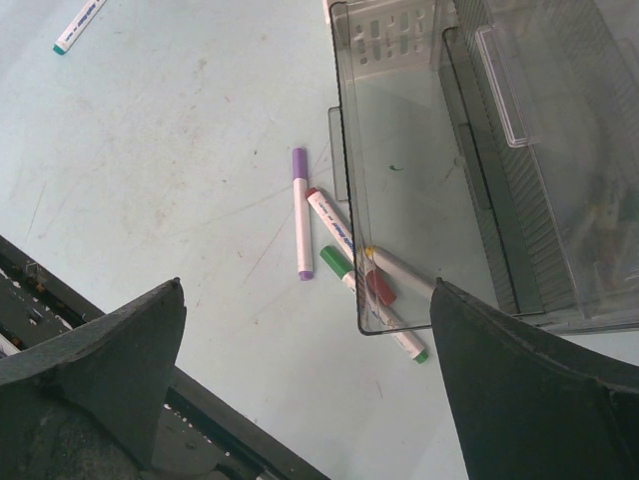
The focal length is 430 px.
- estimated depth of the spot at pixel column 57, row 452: 0.07 m
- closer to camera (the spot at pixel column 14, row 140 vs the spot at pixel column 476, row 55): the spot at pixel column 476, row 55
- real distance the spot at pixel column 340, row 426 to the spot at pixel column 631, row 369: 0.30 m
